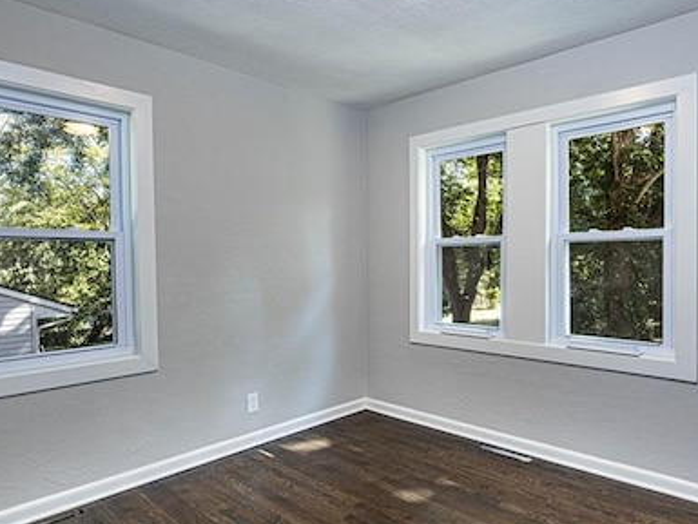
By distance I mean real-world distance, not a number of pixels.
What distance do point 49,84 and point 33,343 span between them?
1.30 meters

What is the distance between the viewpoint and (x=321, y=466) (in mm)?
3006

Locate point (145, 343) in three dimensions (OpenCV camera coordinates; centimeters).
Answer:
(-113, 46, 295)

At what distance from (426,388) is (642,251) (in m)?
1.79

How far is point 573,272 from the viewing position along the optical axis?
9.77ft

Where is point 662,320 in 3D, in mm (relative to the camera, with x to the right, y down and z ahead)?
(1738, 321, 2589)

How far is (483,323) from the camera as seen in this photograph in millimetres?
3480

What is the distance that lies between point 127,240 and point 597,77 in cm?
282

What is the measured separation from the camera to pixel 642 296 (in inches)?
105

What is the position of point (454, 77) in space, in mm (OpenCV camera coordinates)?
(726, -1253, 3347)

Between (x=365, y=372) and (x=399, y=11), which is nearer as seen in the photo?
(x=399, y=11)

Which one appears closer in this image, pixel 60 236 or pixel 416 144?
pixel 60 236

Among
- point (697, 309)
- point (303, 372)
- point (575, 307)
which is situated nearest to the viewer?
point (697, 309)

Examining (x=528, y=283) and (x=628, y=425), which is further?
(x=528, y=283)

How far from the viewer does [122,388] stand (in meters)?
2.87

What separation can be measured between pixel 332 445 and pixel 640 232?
91.7 inches

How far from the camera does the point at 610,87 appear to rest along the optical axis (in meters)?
2.67

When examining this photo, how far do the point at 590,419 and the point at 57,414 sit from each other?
2.86 meters

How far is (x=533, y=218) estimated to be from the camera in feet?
10.0

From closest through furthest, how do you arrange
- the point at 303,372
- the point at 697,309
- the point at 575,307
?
the point at 697,309, the point at 575,307, the point at 303,372

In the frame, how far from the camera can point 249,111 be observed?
343cm

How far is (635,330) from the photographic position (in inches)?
106

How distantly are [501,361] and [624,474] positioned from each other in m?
0.95
